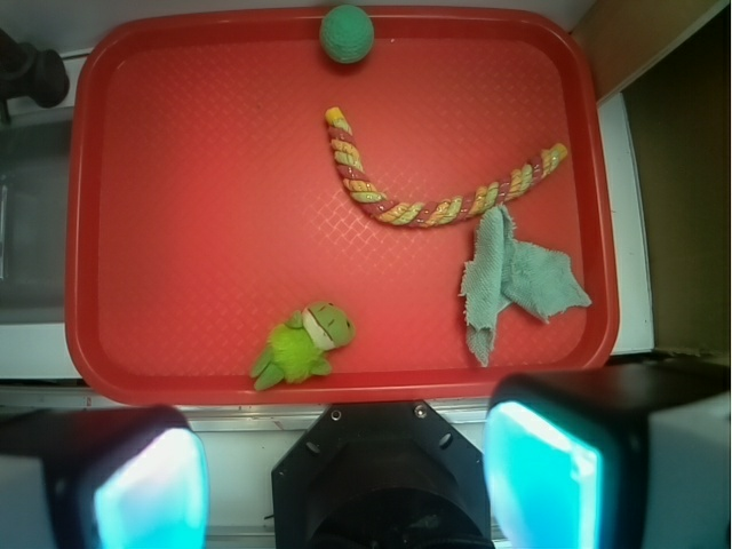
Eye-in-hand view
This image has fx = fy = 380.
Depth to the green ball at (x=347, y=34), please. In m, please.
0.293 m
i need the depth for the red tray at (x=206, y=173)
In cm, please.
31.0 cm
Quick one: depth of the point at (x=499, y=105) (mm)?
311 mm
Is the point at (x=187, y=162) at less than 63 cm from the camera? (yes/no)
yes
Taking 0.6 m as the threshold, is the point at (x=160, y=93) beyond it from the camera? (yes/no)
no
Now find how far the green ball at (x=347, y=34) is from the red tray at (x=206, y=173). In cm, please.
16.0 cm
